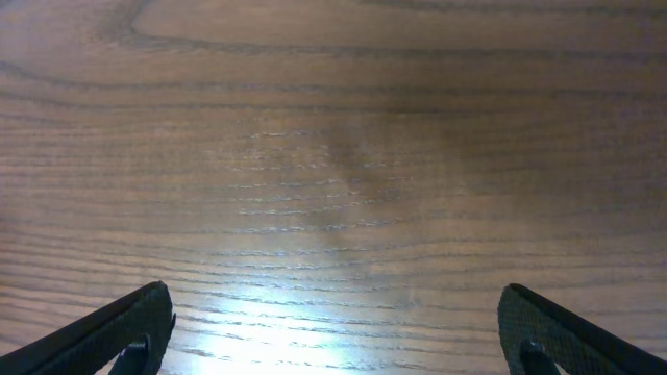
- Say which is more distant from the camera: the point at (26, 20) or the point at (277, 310). Tell me briefly.
- It would be the point at (26, 20).
- Give me the depth of the point at (310, 176). Measure in inches. A rough figure will do. Tell me briefly.
- Close to 7 inches.
- does the point at (330, 23) sit closer to the lens than the point at (43, 22) does
- Yes
